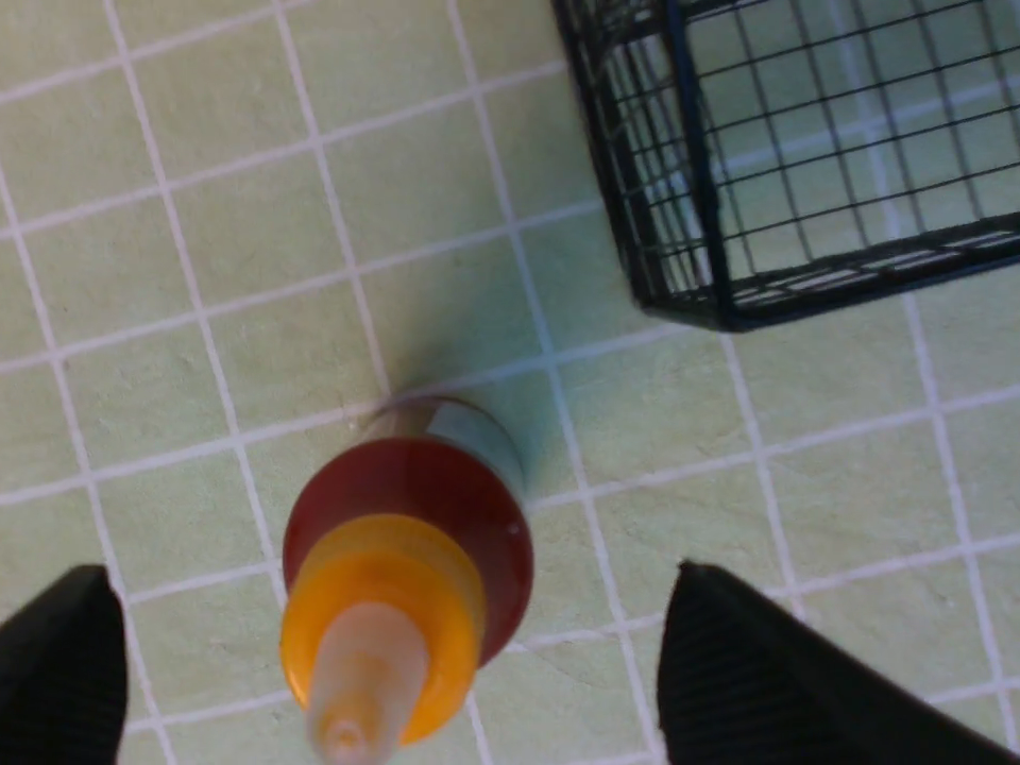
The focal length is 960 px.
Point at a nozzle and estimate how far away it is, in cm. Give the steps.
Location: (370, 670)
Opposite edges: (313, 672), (416, 701)
Apparent size = sqrt((416 - 313)**2 + (701 - 672)**2) = 107 px
True size ~ 1.4 cm
Depth = focal length * true size / apparent size = 960 * 1.4 / 107 = 12.6 cm
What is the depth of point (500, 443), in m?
0.244
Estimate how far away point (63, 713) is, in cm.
9.7
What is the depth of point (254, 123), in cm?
27.8
